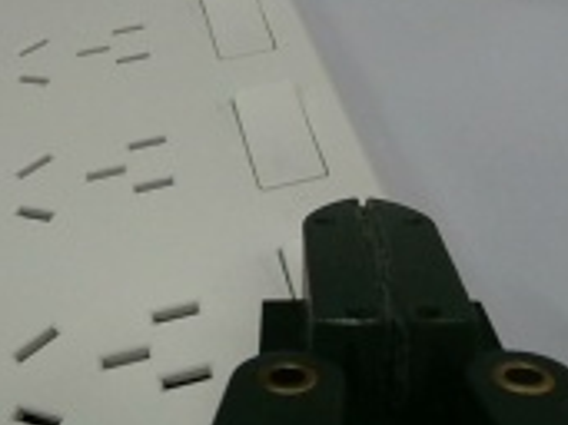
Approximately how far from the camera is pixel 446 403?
0.248ft

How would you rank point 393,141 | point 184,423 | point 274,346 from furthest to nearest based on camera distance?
point 393,141 → point 184,423 → point 274,346

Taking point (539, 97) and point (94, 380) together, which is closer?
point (94, 380)

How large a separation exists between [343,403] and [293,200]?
72 mm

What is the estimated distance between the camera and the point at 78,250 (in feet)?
0.434

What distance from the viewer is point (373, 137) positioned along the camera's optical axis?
0.596 ft

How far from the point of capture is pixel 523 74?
0.635 feet

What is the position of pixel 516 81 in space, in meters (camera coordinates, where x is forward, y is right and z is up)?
(0.192, 0.062, 0.035)

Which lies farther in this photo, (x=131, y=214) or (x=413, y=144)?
(x=413, y=144)

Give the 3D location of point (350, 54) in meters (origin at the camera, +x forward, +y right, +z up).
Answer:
(0.206, 0.019, 0.045)

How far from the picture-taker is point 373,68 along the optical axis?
201 mm

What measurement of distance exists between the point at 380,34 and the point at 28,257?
0.125 meters

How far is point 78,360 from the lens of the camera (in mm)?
117

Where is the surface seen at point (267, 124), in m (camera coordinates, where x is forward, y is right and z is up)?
(0.149, -0.003, 0.018)

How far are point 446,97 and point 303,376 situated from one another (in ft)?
0.438

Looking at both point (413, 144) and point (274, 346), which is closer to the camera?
point (274, 346)

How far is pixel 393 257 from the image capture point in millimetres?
87

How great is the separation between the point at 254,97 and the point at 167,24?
1.59 inches

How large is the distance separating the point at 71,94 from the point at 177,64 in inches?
0.98

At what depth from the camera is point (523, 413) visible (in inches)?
2.50

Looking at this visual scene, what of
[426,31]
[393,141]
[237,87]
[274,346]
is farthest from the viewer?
[426,31]

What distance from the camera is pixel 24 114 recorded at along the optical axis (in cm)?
16.1

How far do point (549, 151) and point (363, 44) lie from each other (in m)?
0.064
